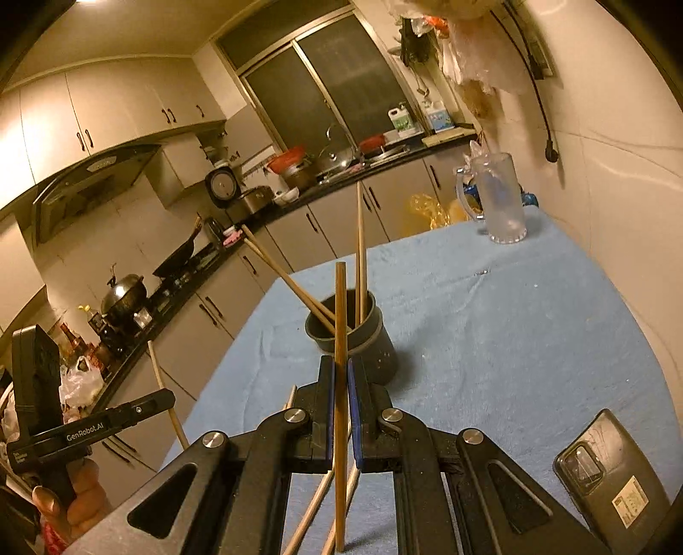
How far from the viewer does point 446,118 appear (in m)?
1.301

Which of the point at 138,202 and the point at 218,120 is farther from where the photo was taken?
the point at 218,120

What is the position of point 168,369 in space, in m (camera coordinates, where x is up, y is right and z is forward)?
(-0.308, -0.695, 0.892)

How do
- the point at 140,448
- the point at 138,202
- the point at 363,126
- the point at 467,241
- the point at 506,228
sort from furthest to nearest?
the point at 363,126
the point at 138,202
the point at 140,448
the point at 467,241
the point at 506,228

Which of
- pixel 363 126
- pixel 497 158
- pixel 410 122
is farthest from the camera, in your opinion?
pixel 363 126

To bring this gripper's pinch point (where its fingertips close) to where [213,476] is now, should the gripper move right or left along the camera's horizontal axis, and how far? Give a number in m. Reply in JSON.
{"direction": "left", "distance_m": 0.032}

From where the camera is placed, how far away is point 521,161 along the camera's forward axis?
25.35 inches

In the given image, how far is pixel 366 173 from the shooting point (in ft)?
4.377

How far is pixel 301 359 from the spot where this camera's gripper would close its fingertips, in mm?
293

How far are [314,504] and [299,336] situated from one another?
0.982ft

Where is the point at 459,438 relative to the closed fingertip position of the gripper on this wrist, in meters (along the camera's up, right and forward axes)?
(-0.007, 0.036, -0.065)

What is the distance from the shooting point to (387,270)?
505mm

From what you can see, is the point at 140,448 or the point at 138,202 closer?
the point at 140,448

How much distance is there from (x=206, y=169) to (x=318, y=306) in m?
1.816

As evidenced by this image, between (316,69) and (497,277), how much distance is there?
2055 millimetres

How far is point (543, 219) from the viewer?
385mm

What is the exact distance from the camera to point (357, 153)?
1648mm

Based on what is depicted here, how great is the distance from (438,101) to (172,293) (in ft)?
6.398

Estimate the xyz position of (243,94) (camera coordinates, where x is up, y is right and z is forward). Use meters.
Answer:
(1.624, -0.756, 1.573)

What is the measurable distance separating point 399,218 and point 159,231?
157.6cm

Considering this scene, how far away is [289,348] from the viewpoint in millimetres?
445

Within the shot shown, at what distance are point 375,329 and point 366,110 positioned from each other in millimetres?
1957

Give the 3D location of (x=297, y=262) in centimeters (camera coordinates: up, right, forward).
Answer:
(22.7, -27.5, 181.3)

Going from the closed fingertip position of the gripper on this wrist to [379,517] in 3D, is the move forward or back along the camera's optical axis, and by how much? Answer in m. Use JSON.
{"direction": "forward", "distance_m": 0.038}

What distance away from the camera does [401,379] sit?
291 millimetres

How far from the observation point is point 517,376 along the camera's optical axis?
0.215 metres
